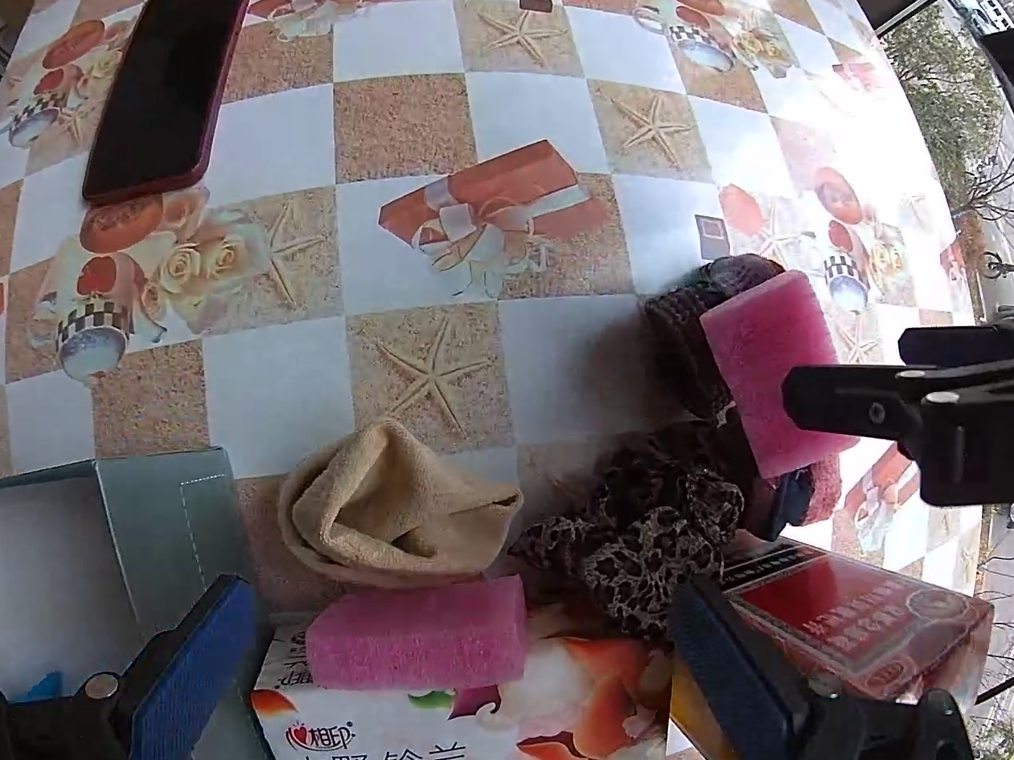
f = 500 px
1. With col = 1 - int(2 * x / width), which index would the phone get, column 1 or column 0?
Column 1
2. From the camera's view, is the claim 'the pink sponge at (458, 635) is not right of the phone' mistaken?
Yes
3. Trimming the image upward from its lower edge, which of the phone or the pink sponge is the first to be trimmed off?
The pink sponge
